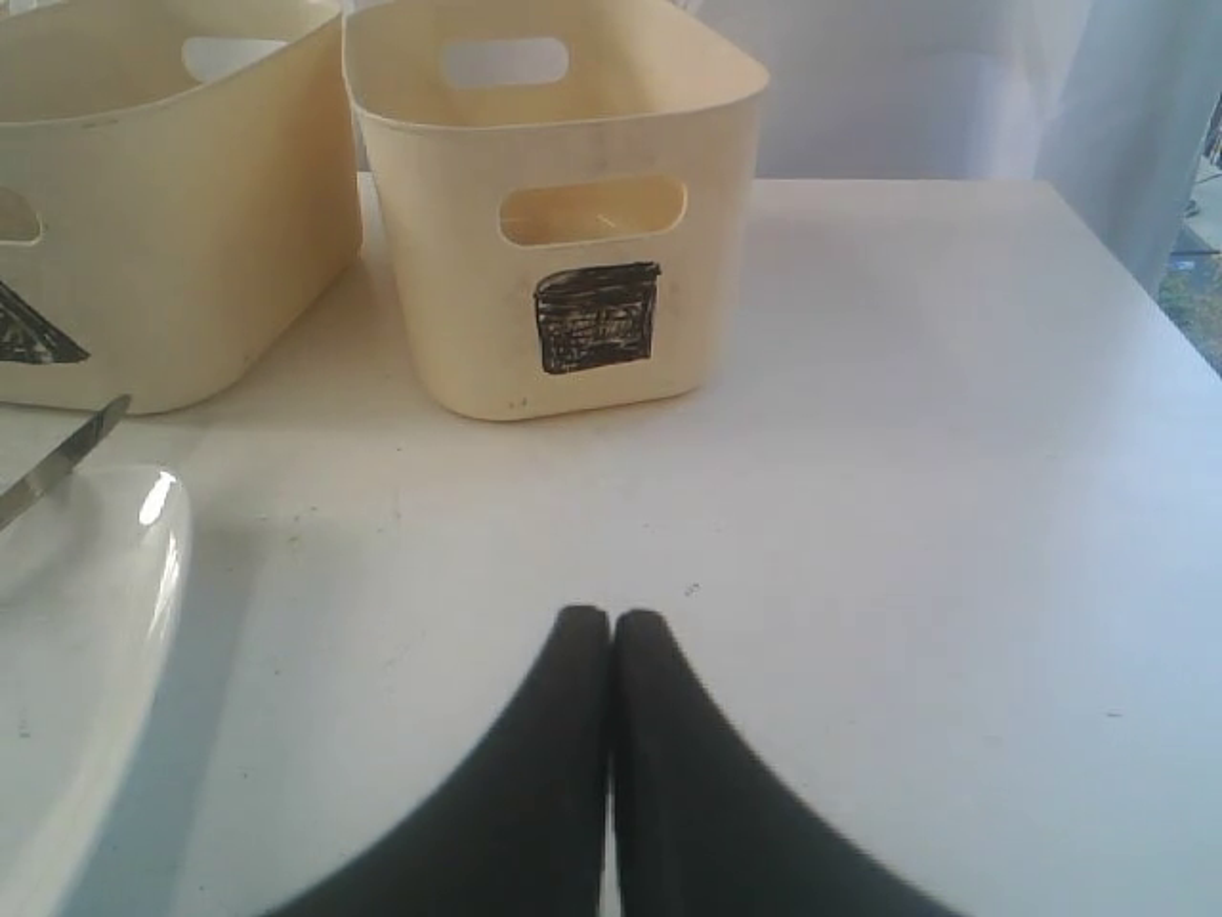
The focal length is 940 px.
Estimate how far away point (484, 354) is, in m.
0.43
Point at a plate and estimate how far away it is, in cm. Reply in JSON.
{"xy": [77, 633], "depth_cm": 34.6}
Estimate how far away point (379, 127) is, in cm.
36.7
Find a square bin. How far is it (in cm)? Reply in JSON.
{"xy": [575, 251], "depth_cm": 39.7}
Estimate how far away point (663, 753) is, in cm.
8.2
